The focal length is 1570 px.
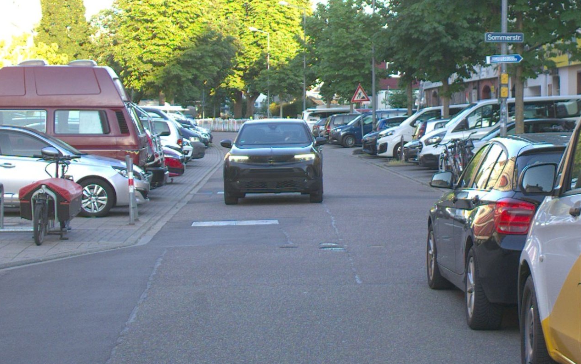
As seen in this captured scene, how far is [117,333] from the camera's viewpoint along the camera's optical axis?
11780mm

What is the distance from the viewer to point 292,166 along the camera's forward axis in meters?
27.8

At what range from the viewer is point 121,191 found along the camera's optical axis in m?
25.1

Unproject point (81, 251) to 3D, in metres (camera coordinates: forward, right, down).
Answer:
(18.89, -2.50, 0.82)

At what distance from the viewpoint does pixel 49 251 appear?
1879cm

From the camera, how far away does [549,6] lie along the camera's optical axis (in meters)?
36.7

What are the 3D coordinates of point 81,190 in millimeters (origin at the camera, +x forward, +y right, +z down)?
(20313, -2689, 105)

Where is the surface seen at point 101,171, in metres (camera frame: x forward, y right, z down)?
(25.03, -3.00, -0.16)

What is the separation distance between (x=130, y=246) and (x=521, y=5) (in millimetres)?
15629

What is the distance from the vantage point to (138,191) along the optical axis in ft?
74.4

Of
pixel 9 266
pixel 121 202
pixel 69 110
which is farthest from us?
pixel 69 110

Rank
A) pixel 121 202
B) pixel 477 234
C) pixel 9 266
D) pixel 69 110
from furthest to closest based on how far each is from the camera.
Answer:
pixel 69 110
pixel 121 202
pixel 9 266
pixel 477 234

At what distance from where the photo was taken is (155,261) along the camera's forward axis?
57.7 feet

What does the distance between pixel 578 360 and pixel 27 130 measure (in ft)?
59.6

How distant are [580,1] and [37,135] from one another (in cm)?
1603

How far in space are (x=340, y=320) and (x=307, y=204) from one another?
1622 centimetres

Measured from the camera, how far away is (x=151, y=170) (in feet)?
83.7

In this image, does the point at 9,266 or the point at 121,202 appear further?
the point at 121,202

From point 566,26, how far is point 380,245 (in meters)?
17.9

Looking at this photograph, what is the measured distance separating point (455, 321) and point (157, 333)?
7.96 feet

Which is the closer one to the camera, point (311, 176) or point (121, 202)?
point (121, 202)

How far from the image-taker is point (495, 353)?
10.6m
